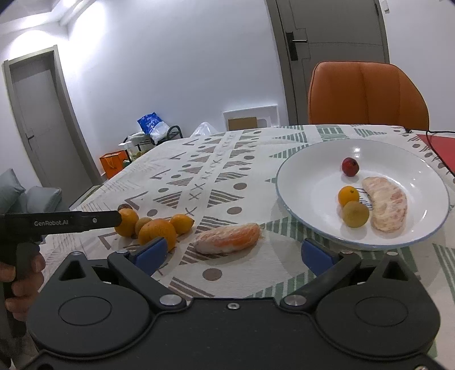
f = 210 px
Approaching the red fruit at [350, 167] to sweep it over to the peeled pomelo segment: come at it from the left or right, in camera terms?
Right
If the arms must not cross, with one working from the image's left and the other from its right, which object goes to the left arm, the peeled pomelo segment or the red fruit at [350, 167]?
The peeled pomelo segment
